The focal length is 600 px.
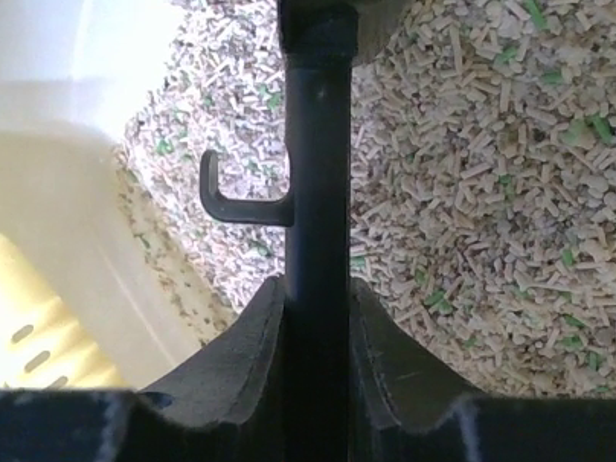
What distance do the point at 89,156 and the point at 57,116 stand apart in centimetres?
3.4

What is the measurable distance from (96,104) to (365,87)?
0.154 metres

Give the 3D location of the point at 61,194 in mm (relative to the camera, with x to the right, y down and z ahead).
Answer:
(-123, -18, 299)

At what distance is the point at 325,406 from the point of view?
11.6 cm

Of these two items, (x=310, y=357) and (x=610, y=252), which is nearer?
(x=310, y=357)

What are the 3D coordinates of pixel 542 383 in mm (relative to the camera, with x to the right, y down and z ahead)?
(76, 50, 193)

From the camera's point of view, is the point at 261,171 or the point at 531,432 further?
the point at 261,171

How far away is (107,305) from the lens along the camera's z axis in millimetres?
298

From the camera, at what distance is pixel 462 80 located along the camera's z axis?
0.157m

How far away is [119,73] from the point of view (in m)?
0.267

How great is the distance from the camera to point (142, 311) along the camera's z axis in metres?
0.315

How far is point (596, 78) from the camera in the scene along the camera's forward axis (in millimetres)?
136

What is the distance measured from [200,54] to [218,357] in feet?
0.494

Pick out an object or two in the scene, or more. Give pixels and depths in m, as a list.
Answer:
- black scoop (317, 125): 0.110 m

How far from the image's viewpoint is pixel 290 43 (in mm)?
104

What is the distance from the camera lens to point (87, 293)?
0.288 metres

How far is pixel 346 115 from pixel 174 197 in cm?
18.5

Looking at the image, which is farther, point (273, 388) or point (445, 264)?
point (445, 264)
